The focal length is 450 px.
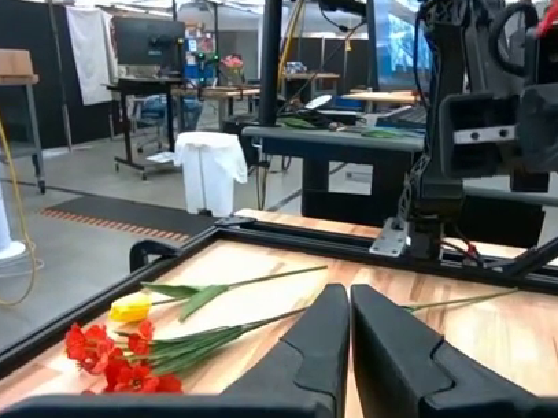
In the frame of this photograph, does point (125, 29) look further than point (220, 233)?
Yes

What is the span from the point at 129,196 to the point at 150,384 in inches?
144.96

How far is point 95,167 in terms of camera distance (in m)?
4.77

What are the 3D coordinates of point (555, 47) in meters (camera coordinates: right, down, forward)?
(0.205, -0.120, 0.317)

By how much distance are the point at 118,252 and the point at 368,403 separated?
2.93m

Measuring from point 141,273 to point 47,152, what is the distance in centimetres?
518.7

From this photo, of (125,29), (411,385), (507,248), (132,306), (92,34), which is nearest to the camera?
(411,385)

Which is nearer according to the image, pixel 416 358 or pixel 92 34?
pixel 416 358

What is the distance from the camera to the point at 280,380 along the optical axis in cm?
6.1

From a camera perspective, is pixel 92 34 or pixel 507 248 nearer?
pixel 507 248

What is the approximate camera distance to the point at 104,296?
1.931 ft

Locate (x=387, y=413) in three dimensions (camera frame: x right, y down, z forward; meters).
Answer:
(0.018, 0.034, 0.072)

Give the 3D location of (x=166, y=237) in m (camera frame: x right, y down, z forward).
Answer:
(-0.752, 0.197, 3.049)

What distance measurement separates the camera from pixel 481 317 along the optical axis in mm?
563

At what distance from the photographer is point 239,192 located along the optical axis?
3.82 metres

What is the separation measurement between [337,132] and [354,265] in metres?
0.51

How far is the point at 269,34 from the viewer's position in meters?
1.14

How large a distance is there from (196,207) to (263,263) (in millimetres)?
2925

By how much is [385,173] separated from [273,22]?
18.60 inches

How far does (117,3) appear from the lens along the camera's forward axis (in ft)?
17.03

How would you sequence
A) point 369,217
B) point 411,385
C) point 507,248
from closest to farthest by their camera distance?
point 411,385 → point 507,248 → point 369,217

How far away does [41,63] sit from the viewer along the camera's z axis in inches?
193.13

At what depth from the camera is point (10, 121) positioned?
3.87 meters
